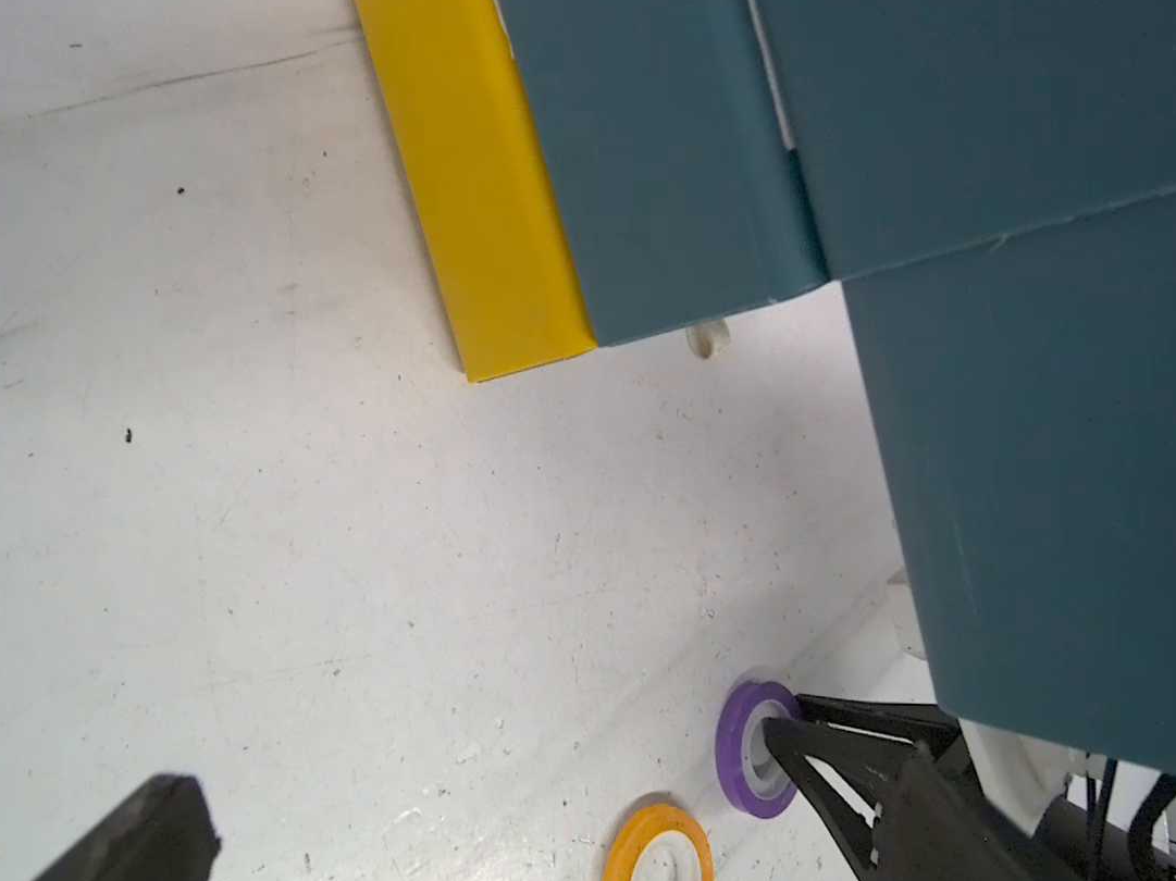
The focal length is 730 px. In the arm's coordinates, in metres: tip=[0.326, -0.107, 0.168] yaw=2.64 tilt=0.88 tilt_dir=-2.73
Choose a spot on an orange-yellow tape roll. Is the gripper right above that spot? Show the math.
Orange-yellow tape roll: at (657, 872)
Spot straight below the gripper: (215, 647)
Offset right in the image ≈ 0.181 m
Offset up in the image ≈ -0.100 m
Image right, in the arm's axes = (cos(yaw), sin(yaw)) = (cos(2.64), sin(2.64)) = (-0.877, 0.481)
Image up, in the arm's axes = (-sin(yaw), cos(yaw)) = (-0.481, -0.877)
Move = offset right × image right + offset up × image up = 0.181 × (-0.877, 0.481) + (-0.100) × (-0.481, -0.877) = (-0.111, 0.175) m
Goal = tip + move = (0.326, -0.107) + (-0.111, 0.175) = (0.215, 0.068) m
Distance to move = √((-0.111)² + 0.175²) = 0.207 m
Lined up (within 0.02 m)? 0.207 ≥ 0.02, so no
